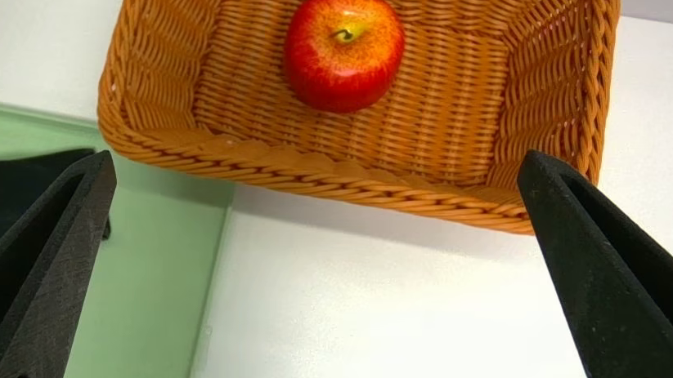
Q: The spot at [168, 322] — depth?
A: It's roughly 36.6 centimetres from the lens.
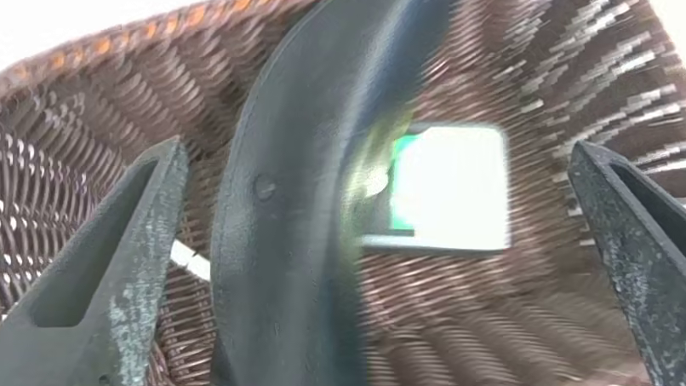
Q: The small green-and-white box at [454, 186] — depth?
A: It's roughly 26.5 centimetres from the lens.
